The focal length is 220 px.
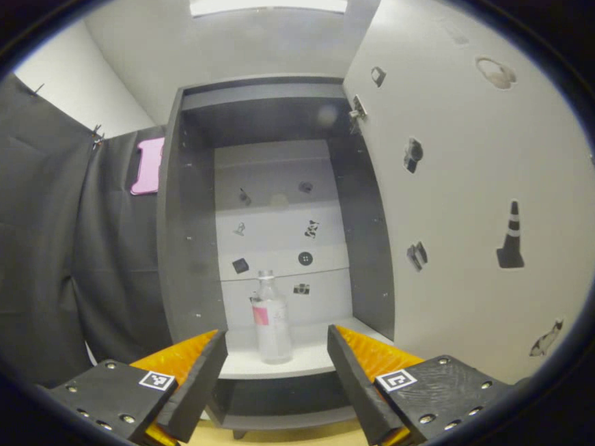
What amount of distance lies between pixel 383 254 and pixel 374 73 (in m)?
0.378

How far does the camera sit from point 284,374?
29.9 cm

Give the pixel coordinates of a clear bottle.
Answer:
(272, 318)

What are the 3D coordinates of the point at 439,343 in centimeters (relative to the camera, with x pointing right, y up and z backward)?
(18.9, -17.4, -19.6)

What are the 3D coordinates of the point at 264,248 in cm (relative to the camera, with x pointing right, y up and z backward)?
(-9.3, -8.2, -61.3)

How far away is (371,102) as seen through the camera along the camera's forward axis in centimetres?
31.6

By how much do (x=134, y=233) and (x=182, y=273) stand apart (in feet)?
2.106

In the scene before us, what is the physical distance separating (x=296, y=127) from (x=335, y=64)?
6.261ft

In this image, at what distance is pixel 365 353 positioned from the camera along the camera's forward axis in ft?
0.334

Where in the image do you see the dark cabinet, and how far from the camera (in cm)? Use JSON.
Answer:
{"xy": [182, 247], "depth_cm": 34.7}

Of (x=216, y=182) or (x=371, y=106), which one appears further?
(x=216, y=182)

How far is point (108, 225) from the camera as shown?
2.337ft

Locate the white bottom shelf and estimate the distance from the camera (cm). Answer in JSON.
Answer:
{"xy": [313, 363], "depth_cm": 33.3}

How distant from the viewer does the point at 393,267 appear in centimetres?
34.3

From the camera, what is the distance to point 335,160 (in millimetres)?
649

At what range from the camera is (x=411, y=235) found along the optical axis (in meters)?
0.285

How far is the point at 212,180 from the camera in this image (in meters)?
0.621

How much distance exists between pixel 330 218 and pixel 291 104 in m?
0.381

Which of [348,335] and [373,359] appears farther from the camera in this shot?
[348,335]
